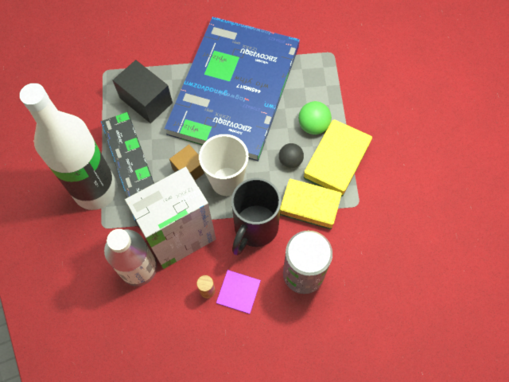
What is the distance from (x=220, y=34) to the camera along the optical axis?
3.595 feet

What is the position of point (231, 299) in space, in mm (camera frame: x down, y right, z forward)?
(170, -35, 927)

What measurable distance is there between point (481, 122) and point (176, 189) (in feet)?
1.87

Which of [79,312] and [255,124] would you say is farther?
[255,124]

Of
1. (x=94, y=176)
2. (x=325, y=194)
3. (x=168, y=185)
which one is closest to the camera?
(x=168, y=185)

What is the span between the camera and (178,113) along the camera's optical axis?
1.03 meters

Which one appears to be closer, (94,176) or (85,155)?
(85,155)

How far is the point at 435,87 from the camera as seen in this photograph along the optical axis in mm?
1077

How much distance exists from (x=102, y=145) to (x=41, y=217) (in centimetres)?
16.0

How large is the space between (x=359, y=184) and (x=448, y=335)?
0.28 meters

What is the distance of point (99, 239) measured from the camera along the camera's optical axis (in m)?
0.97

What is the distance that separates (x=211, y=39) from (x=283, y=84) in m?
0.16

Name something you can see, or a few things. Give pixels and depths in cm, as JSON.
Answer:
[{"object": "ball", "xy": [314, 118], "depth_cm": 99.3}, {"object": "cylinder", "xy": [206, 286], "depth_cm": 88.9}]

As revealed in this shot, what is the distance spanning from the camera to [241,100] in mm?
1041

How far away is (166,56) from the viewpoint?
110.7 centimetres

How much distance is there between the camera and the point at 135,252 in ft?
2.75

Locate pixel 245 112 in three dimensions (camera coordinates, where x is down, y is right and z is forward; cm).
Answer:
(-13.6, -1.6, 103.2)

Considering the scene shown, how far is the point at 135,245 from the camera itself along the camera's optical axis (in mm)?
839
